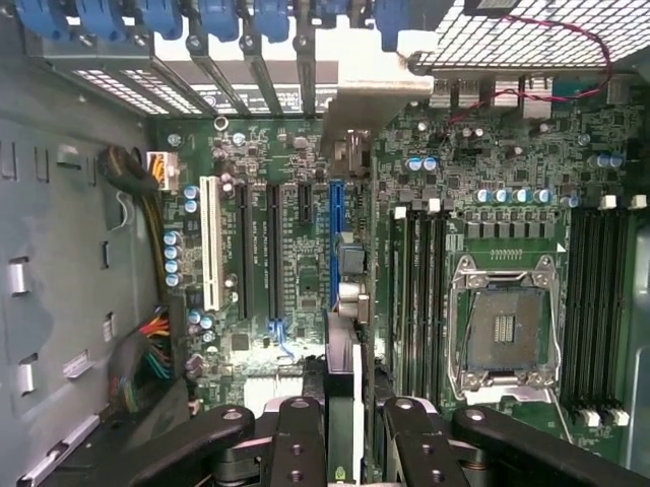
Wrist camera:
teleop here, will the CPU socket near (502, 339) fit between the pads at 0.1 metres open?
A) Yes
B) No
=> A)
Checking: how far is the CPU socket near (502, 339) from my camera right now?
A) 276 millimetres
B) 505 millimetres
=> A)
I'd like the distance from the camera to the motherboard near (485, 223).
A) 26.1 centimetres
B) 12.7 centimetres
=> A)
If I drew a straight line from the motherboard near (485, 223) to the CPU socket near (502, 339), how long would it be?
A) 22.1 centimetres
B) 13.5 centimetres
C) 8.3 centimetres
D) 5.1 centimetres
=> C)
